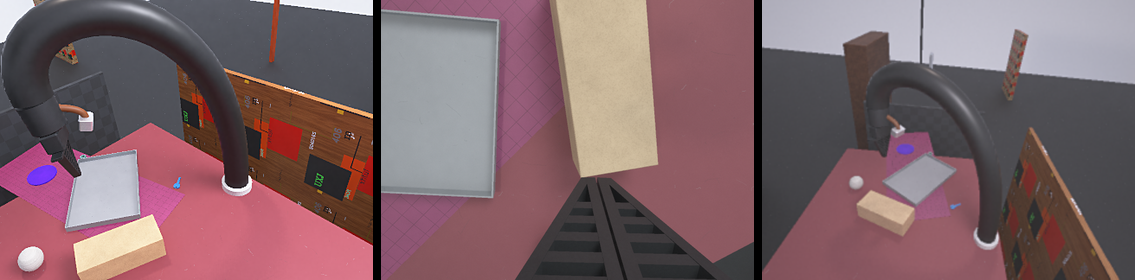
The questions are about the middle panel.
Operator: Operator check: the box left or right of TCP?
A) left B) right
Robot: B
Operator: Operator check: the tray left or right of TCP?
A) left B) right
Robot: A
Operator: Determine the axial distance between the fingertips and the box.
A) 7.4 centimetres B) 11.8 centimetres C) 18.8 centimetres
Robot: C
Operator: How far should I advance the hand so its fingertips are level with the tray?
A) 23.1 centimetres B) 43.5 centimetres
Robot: A
